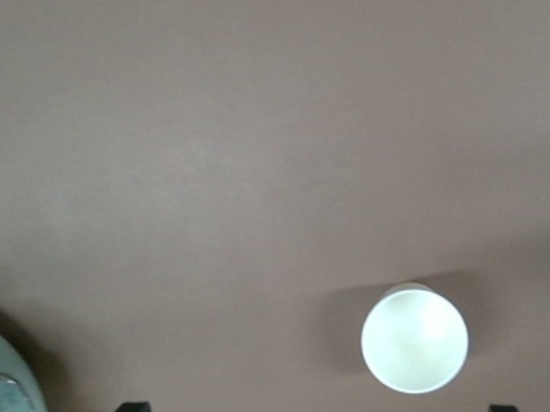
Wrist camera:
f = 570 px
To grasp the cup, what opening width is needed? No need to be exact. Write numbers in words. seventy-six millimetres
